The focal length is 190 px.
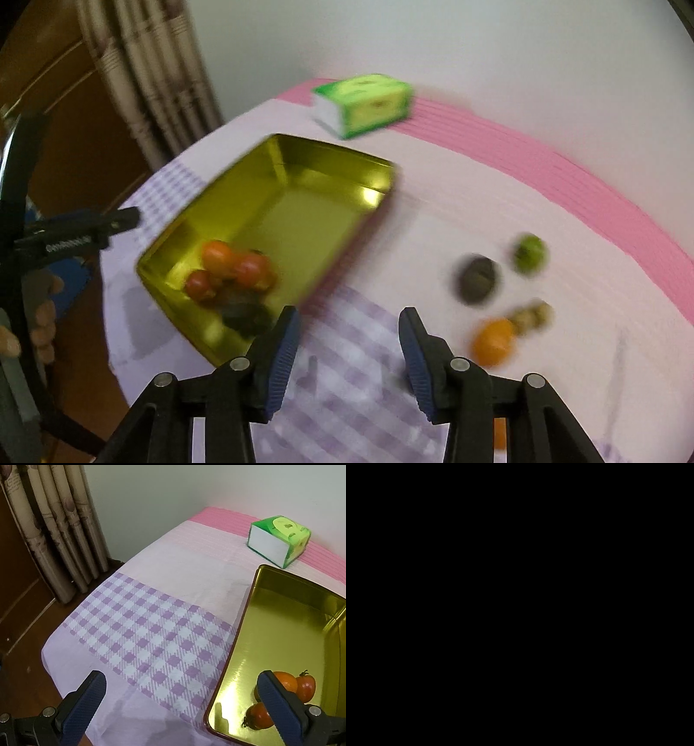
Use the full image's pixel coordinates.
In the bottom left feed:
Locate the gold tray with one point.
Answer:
(345, 625)

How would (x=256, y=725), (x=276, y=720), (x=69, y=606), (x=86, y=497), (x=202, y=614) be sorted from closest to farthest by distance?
(x=276, y=720), (x=256, y=725), (x=202, y=614), (x=86, y=497), (x=69, y=606)

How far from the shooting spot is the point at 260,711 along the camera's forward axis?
143 millimetres

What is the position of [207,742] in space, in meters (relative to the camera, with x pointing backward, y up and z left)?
(-0.150, -0.140, -0.034)

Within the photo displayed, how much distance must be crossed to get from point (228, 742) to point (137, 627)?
186 mm

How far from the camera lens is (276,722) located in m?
0.069

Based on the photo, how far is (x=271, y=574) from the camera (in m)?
0.250

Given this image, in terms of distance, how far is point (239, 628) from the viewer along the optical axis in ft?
0.598

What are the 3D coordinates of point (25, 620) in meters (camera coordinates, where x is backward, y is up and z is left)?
(-0.917, -0.076, 0.958)

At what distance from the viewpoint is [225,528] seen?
1.383ft

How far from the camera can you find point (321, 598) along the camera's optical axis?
224 mm

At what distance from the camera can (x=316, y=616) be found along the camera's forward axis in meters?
0.233

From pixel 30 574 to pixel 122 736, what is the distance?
1.102 m

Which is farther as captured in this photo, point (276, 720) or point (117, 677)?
point (117, 677)

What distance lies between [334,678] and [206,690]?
18.9cm

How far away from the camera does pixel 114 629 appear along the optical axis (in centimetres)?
25.3

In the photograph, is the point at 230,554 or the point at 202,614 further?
the point at 230,554

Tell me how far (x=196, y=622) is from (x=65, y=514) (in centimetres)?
91.2
